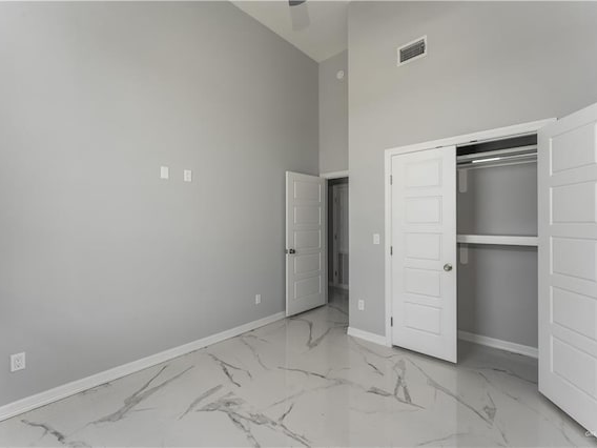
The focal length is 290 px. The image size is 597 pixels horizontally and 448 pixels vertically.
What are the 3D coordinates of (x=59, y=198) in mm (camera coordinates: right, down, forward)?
(-1941, -209, 2432)

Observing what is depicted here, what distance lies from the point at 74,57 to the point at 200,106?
46.0 inches

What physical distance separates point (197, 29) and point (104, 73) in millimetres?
1257

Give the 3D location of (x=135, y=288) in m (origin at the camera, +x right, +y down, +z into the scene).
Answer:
(-1.58, 0.63, 2.87)

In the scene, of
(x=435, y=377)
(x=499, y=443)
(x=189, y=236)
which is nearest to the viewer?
(x=499, y=443)

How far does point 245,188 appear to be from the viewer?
153 inches

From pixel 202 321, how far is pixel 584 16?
4.43 meters

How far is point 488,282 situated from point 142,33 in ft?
14.9

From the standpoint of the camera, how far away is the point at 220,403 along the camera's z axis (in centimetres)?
225

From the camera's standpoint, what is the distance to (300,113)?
15.3ft

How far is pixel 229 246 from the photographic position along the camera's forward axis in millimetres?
3700

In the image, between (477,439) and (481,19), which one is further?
(481,19)

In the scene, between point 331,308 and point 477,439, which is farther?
point 331,308

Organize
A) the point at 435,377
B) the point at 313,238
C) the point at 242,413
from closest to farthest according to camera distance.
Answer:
the point at 242,413 → the point at 435,377 → the point at 313,238

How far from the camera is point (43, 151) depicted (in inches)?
92.8

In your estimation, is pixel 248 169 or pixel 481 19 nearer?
pixel 481 19

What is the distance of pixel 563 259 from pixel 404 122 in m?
1.94

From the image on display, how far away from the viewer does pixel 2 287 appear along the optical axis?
2178mm

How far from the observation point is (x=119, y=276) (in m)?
2.77

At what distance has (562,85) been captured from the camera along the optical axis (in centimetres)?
221

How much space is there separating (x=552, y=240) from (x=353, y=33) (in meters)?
3.16

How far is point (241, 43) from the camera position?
3.83 m

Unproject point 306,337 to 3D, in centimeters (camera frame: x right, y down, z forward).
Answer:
(11, 140, 358)
